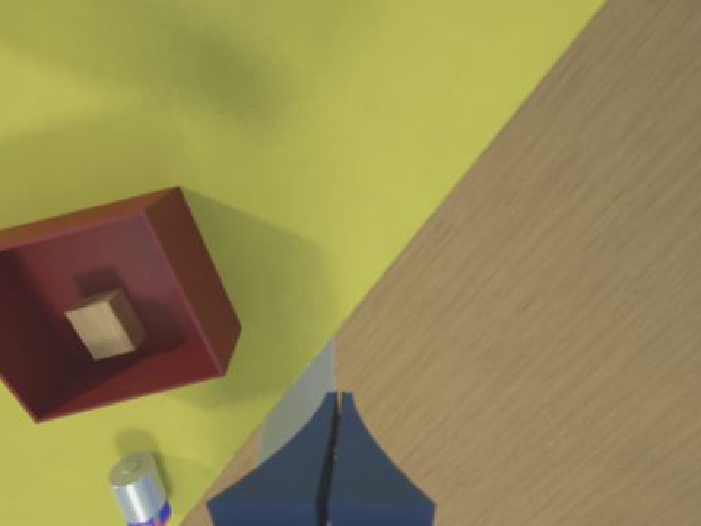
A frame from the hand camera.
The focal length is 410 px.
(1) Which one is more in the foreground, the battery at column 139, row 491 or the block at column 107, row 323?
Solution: block
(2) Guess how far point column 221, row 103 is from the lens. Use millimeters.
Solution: 197
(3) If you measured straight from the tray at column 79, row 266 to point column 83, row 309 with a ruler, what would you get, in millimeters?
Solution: 24
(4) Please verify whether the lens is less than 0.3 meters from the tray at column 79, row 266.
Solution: yes
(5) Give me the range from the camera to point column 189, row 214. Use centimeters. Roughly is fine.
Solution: 21
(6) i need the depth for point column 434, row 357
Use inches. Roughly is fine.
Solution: 45
